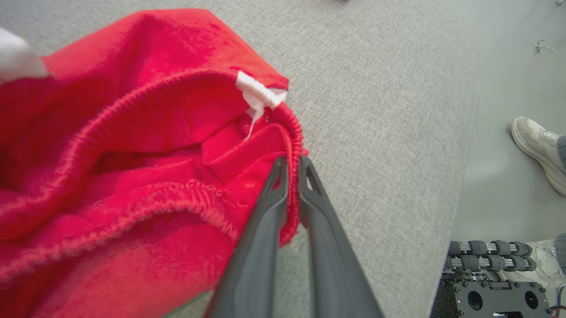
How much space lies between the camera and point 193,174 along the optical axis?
0.365 feet

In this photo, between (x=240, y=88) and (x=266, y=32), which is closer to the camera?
(x=240, y=88)

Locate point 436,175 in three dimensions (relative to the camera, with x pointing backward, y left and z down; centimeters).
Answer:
(-16.1, -11.6, 1.8)

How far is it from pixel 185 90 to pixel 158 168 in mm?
39

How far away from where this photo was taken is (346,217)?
12.7 cm

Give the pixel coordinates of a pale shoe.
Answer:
[537, 145]

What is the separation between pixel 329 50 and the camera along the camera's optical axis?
187 mm

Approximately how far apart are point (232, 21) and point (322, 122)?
0.395ft

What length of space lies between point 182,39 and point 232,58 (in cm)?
2.7

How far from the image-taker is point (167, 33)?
0.110 m

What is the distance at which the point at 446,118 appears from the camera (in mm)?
188

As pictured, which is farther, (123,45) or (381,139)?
(381,139)

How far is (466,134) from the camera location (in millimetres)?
189

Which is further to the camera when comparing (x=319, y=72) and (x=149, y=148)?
(x=319, y=72)

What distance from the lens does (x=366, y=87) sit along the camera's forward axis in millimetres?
177

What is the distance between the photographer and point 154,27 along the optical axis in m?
0.107

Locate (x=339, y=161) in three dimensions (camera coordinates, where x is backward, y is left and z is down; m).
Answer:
(-0.141, -0.037, 0.007)

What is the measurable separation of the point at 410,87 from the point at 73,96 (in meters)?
0.231
